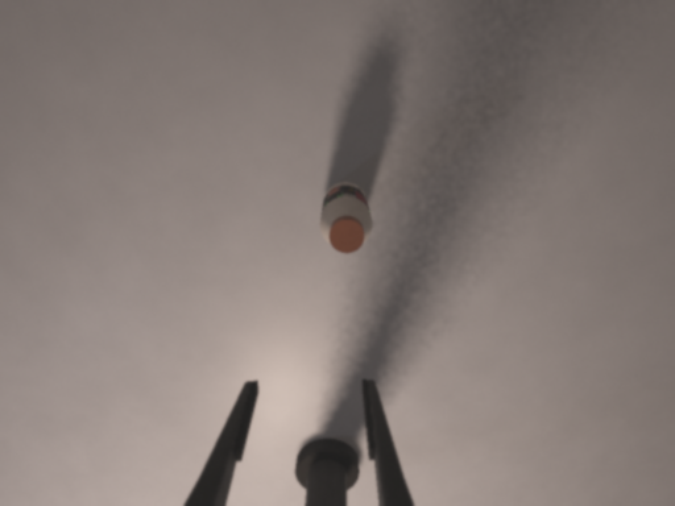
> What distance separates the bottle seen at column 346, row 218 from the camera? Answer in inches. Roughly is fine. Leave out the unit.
13
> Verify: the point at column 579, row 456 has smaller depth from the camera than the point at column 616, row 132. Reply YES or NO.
NO
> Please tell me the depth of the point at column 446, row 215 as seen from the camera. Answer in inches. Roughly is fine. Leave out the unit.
18
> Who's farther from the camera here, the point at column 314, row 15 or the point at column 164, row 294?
point at column 164, row 294
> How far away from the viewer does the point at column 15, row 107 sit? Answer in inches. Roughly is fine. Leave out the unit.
16
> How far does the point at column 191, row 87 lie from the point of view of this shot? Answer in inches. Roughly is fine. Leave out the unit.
16
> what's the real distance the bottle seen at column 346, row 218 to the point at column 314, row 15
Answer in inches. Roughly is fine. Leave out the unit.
8
